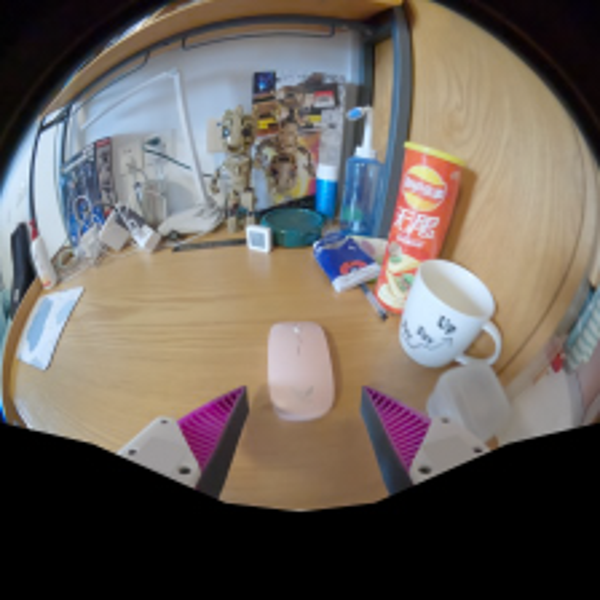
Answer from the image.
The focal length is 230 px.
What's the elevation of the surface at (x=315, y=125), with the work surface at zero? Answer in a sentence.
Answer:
Measured up from the work surface, the surface at (x=315, y=125) is at 22.3 cm.
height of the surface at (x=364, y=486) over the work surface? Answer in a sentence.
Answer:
Relative to the work surface, the height of the surface at (x=364, y=486) is 0.0 cm.
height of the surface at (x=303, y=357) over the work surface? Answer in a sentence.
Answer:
Measured up from the work surface, the surface at (x=303, y=357) is at 1.9 cm.
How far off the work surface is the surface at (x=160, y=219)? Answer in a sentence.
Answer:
Relative to the work surface, the height of the surface at (x=160, y=219) is 2.9 cm.
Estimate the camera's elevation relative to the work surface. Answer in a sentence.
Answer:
The camera is 20.8 cm above the work surface.
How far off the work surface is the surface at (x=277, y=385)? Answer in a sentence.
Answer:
Measured up from the work surface, the surface at (x=277, y=385) is at 1.8 cm.
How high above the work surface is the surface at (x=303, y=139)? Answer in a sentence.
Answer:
The surface at (x=303, y=139) is 18.8 cm above the work surface.
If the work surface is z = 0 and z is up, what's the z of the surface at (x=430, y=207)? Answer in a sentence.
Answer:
The surface at (x=430, y=207) is 15.1 cm above the work surface.
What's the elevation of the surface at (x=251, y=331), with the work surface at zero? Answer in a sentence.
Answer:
The surface at (x=251, y=331) is 0.0 cm above the work surface.
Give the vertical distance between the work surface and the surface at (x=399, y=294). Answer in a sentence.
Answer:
Measured up from the work surface, the surface at (x=399, y=294) is at 3.7 cm.
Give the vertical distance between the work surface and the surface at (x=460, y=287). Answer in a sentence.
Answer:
Measured up from the work surface, the surface at (x=460, y=287) is at 7.5 cm.
